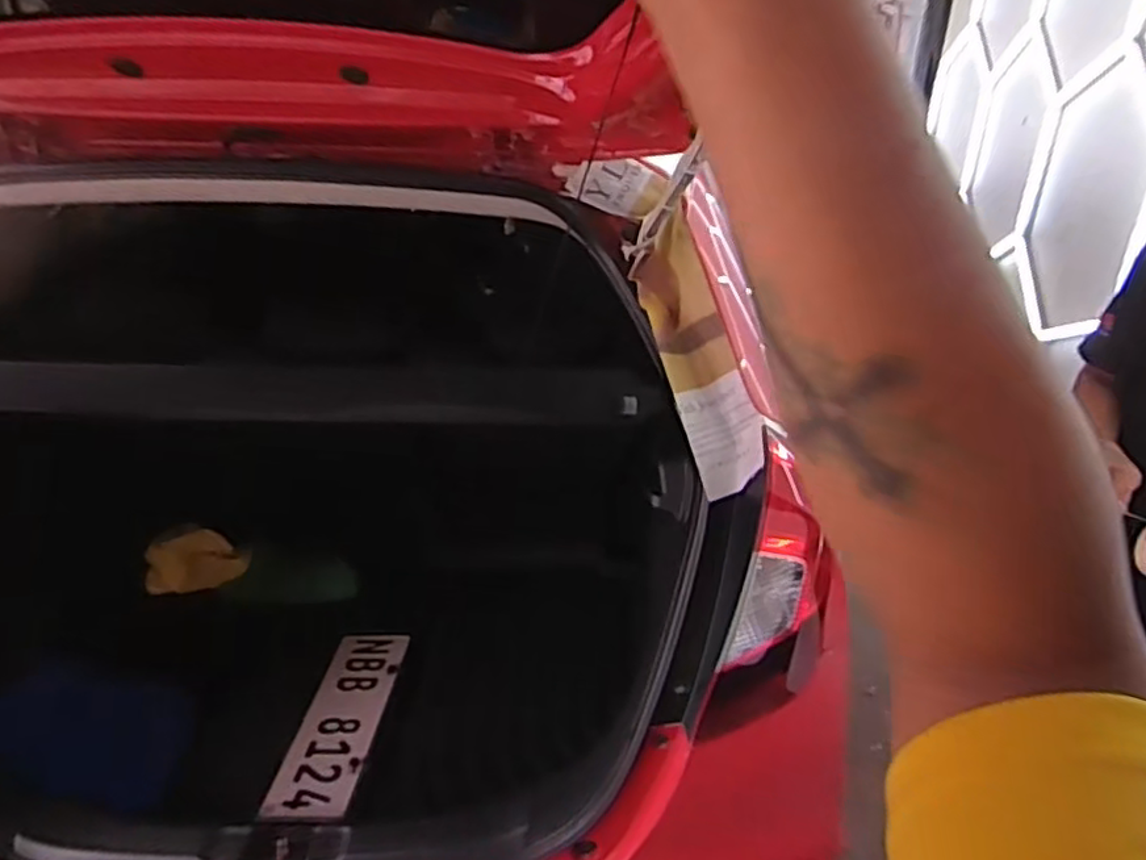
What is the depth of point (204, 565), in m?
1.558
